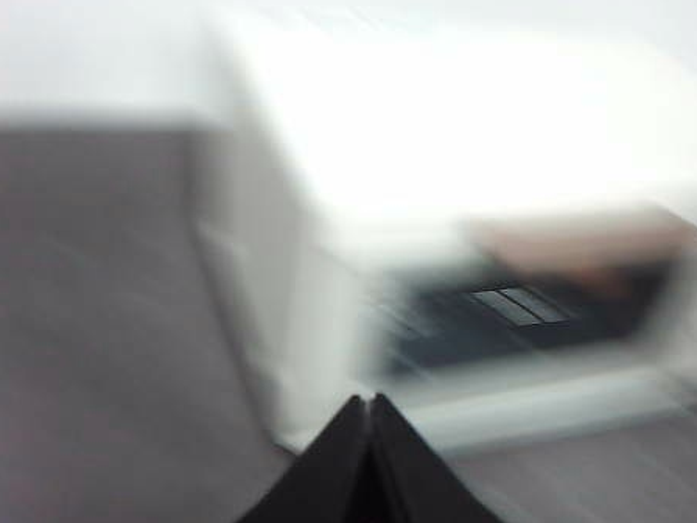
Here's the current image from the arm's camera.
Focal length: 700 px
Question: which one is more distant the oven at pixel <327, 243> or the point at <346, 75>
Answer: point at <346, 75>

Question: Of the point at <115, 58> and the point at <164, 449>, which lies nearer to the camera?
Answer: point at <164, 449>

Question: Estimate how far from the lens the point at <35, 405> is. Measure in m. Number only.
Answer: 0.454

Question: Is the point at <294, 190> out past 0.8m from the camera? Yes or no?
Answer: no

